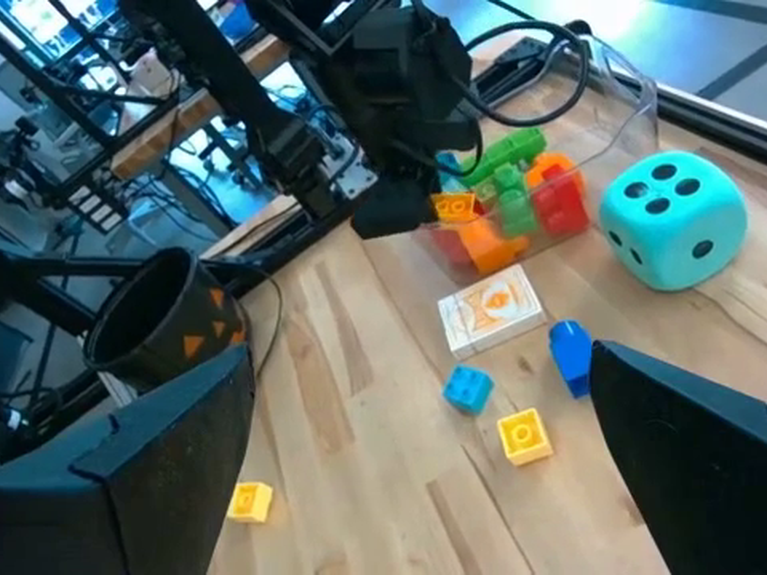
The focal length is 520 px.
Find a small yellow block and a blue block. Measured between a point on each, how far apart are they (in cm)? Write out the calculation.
Small yellow block: pixel (523, 432), depth ≈ 40.4 cm
Blue block: pixel (470, 384), depth ≈ 45.3 cm
Offset in the image plane ≈ 4.4 cm
Depth offset = 45.3 - 40.4 = 4.9 cm
Distance = √(offset in the image plane² + depth offset²) = √(4.4² + 4.9²) = 6.6 cm
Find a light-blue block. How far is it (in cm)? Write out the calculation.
Location: (671, 205)
Edge pixels: (618, 257), (732, 180)
Size in the image = √((732 - 618)² + (257 - 180)²) = 138 px
Real size ≈ 10.3 cm
Distance from the camera = focal length × real size / size in the image = 520 × 10.3 / 138 = 38.8 cm
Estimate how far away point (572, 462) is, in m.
0.39
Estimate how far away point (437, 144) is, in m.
0.45
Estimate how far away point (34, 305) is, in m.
0.67
